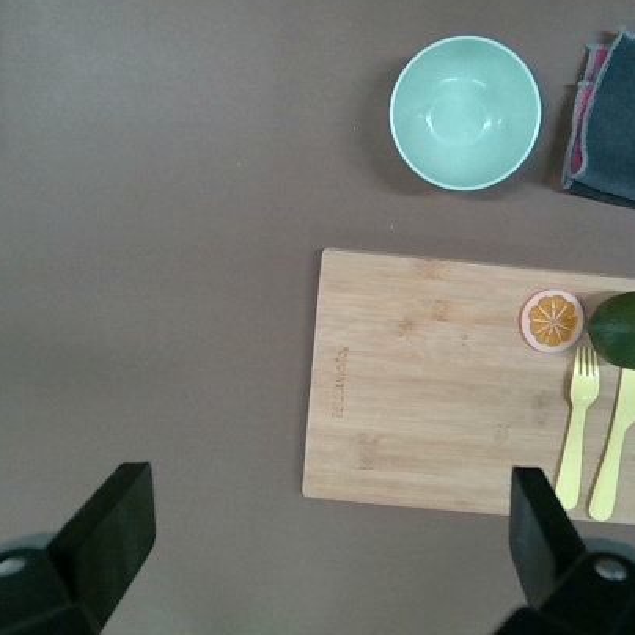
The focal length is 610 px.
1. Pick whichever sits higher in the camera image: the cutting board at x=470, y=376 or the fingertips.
the cutting board at x=470, y=376
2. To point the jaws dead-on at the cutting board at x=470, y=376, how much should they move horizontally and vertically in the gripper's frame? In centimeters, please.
9.9 centimetres right; 9.1 centimetres down
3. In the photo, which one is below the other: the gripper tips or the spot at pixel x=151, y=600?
the spot at pixel x=151, y=600
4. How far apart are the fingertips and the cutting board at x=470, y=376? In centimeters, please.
40.5 centimetres
